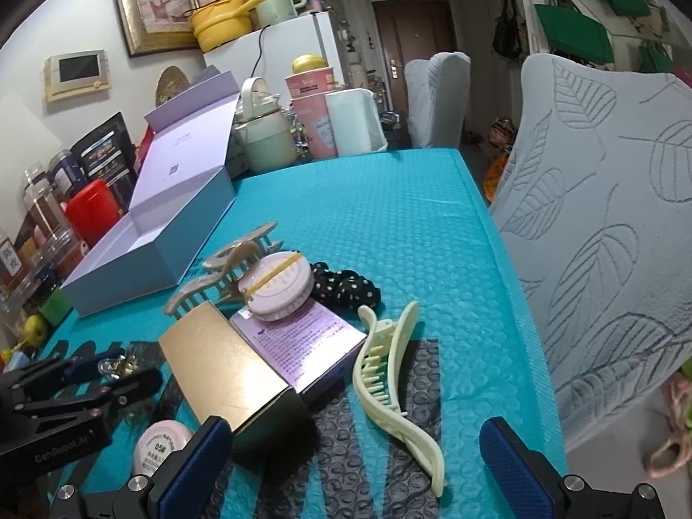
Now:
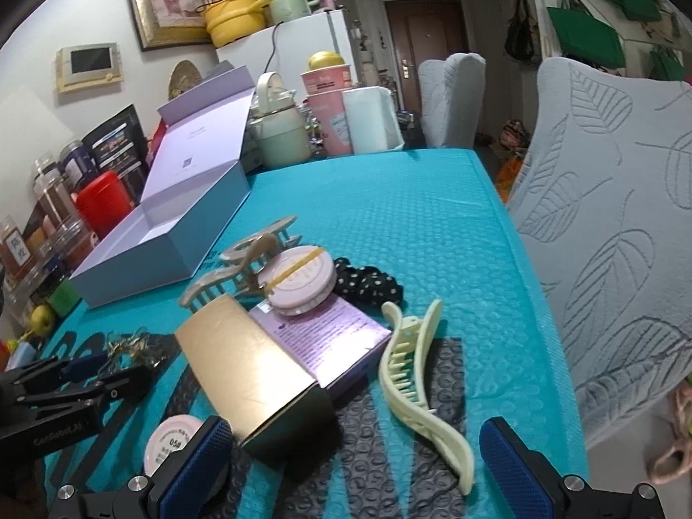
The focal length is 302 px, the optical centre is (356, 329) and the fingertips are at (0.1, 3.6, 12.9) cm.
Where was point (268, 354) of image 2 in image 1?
[246, 360]
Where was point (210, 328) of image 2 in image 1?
[192, 335]
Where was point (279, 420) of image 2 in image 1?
[254, 423]
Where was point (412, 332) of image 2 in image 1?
[386, 335]
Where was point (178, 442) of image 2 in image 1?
[162, 447]
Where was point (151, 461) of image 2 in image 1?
[138, 465]
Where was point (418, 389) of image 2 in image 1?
[391, 391]
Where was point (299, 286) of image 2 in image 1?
[276, 292]
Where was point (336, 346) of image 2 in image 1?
[312, 350]
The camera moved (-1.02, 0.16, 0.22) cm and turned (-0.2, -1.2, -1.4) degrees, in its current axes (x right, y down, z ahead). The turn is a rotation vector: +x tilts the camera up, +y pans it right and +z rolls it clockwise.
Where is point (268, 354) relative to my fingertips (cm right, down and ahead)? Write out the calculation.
Match in image 1: (246, 360)
Lens distortion: too large to triangulate
Depth by eye ≈ 13.6 cm
Right of the camera ≈ -4.1 cm
Down from the camera ≈ 1.2 cm
From the fingertips = (right, down, depth) - fingertips = (-4.1, 1.2, 13.6) - (0.1, 3.6, 12.9) = (-4.2, -2.4, 0.7) cm
Between the fingers? no
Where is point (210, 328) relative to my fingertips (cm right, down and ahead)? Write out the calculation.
Match in image 1: (192, 335)
Lens distortion: too large to triangulate
Depth by eye ≈ 15.7 cm
Right of the camera ≈ -8.3 cm
Down from the camera ≈ 0.0 cm
From the fingertips = (right, down, depth) - fingertips = (-8.3, 0.0, 15.7) - (0.1, 3.6, 12.9) = (-8.4, -3.6, 2.8) cm
Between the fingers? no
